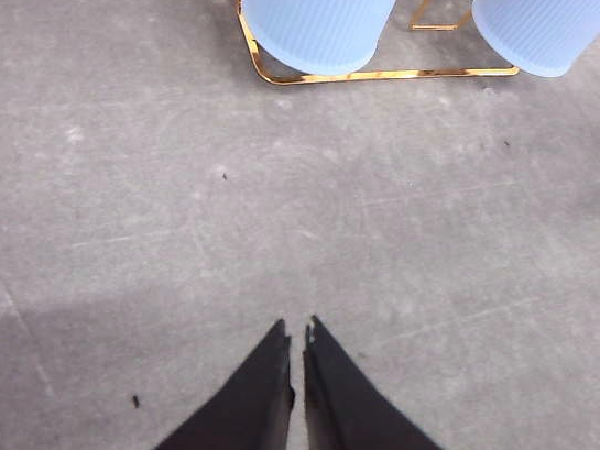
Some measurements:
Depth to the surface at column 377, row 147, please.
12.9 in
Is it the case that the surface at column 280, row 330 is closer to the camera than the surface at column 56, row 67? (yes/no)
Yes
In this picture, how far from the camera is the surface at column 123, row 354?
8.9 in
From the camera, how far is the surface at column 471, row 41?
16.1 in
distance from camera to the surface at column 372, row 37?
10.8 in
How far away from the viewer does the surface at column 503, row 336 sit?
11.7 in
Please compute the straight-line distance between the surface at column 280, row 330 and the surface at column 56, row 67.
9.1 in
